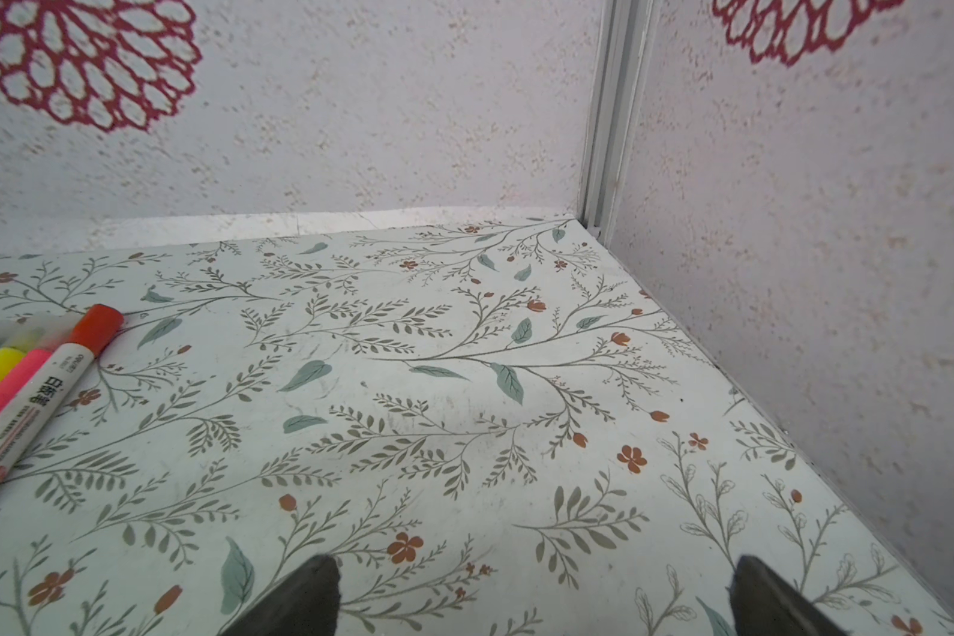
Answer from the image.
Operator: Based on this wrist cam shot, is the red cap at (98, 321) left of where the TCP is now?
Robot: Yes.
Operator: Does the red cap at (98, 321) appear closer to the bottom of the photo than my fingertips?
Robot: No.
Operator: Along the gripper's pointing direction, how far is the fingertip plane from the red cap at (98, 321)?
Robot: The red cap at (98, 321): 7.1 inches.
